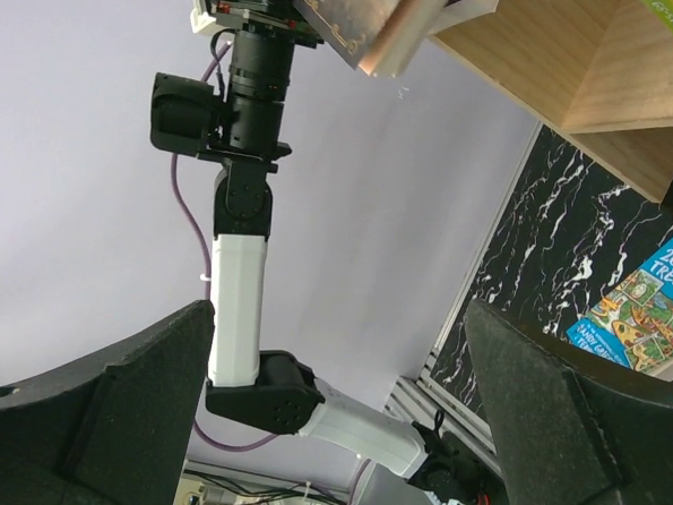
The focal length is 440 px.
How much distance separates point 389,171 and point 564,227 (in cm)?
33.8

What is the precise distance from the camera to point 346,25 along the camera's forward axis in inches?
13.07

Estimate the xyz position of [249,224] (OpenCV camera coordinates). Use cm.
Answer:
(-8.8, -2.8, 44.9)

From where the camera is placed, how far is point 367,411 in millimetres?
592

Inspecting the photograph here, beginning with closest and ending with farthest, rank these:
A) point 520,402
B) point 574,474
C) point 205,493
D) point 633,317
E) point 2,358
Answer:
point 574,474 → point 520,402 → point 633,317 → point 2,358 → point 205,493

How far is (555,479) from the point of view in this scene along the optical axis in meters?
0.086

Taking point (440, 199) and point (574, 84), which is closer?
point (574, 84)

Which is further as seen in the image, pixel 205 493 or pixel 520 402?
pixel 205 493

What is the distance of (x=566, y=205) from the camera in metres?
0.754

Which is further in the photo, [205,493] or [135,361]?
[205,493]

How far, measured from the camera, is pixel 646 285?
55.9cm

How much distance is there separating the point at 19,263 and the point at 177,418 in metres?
0.768

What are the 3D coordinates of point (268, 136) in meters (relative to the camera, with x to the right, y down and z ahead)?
(-0.066, -0.113, 0.432)

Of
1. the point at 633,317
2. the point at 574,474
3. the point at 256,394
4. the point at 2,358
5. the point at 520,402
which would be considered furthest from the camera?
the point at 2,358

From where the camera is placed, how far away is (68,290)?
752 millimetres

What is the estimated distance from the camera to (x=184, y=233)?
0.792 metres

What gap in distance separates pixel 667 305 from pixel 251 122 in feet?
1.736

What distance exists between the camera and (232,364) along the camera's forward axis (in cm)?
49.1

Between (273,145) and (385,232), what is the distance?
0.500 meters

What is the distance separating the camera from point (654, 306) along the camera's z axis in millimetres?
540

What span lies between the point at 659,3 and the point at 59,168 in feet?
2.598

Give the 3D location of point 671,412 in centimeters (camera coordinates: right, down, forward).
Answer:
(4.3, 2.1, 5.5)

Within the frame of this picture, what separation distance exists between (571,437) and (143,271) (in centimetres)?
80.1
